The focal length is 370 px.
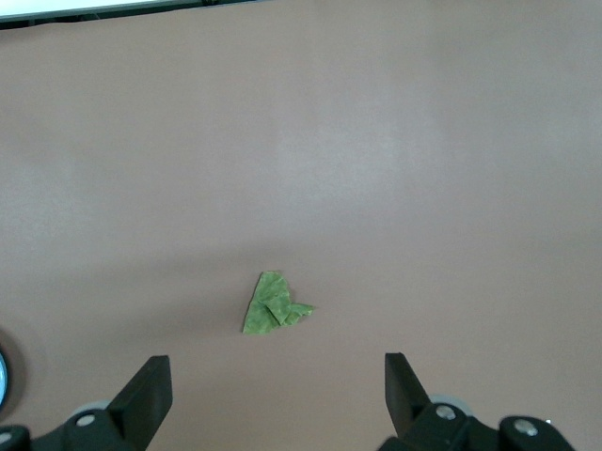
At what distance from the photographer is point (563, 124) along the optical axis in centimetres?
62.6

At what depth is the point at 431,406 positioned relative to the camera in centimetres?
10.9

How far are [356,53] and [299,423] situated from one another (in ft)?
2.124

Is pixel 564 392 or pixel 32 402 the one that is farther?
pixel 564 392

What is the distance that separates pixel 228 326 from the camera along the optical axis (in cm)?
62.5

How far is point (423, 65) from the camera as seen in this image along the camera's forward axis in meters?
0.610

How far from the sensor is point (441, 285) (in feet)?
2.087

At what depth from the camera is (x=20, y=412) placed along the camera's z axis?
24.35 inches

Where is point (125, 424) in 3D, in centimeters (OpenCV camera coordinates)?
(-5.6, 6.2, 11.3)

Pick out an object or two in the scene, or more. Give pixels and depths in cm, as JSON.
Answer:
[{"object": "lettuce", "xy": [273, 304], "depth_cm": 61.6}]

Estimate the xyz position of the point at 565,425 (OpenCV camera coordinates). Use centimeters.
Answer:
(48.2, 36.4, 66.3)

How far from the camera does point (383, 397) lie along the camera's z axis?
646 mm

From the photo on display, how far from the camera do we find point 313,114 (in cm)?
60.8

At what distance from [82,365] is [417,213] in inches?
24.87

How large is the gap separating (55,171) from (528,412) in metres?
0.928

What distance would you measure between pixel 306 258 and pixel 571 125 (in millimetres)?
516

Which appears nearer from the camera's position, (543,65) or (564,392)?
(543,65)
